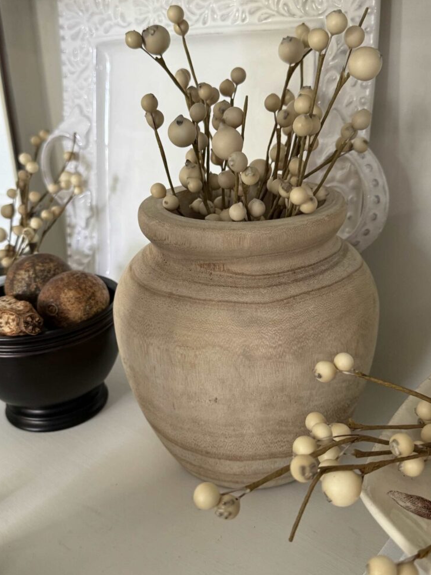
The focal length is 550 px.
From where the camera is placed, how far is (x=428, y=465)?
30 centimetres

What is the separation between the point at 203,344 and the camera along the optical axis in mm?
329

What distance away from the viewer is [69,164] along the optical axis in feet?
2.27

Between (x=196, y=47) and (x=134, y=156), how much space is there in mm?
139

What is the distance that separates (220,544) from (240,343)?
0.47 ft

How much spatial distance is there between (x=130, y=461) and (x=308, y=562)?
0.17 m

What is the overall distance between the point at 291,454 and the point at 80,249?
1.40ft

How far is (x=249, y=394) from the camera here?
13.1 inches

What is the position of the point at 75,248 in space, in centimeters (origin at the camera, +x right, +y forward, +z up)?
(-18, 70, 5)

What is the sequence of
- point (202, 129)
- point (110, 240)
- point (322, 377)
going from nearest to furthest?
point (322, 377), point (202, 129), point (110, 240)

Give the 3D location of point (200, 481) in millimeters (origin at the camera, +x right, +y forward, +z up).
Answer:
(-11, 420, -148)

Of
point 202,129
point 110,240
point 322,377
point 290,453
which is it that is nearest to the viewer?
point 322,377

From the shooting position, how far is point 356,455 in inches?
9.5

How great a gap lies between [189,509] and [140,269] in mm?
177

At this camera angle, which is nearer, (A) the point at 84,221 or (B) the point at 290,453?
(B) the point at 290,453

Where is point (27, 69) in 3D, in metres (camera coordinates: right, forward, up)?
(-0.25, 0.73, 0.29)

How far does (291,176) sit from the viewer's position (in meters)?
0.36

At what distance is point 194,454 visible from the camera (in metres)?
0.38

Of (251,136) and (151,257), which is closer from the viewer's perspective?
(151,257)

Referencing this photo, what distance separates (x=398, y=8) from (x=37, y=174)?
525 mm

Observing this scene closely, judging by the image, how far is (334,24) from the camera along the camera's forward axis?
31cm

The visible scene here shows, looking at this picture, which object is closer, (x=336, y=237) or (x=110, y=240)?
(x=336, y=237)

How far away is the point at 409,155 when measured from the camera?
46 cm
